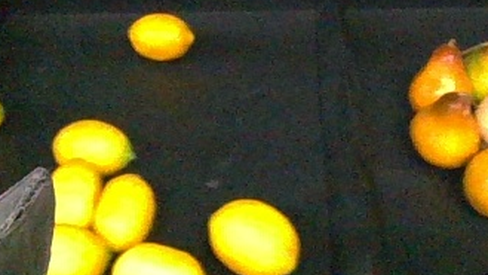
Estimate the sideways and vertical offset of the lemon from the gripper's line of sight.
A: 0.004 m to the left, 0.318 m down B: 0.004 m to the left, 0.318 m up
A: 0.004 m to the left, 0.318 m down
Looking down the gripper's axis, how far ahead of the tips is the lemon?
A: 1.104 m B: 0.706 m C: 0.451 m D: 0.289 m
D: 0.289 m
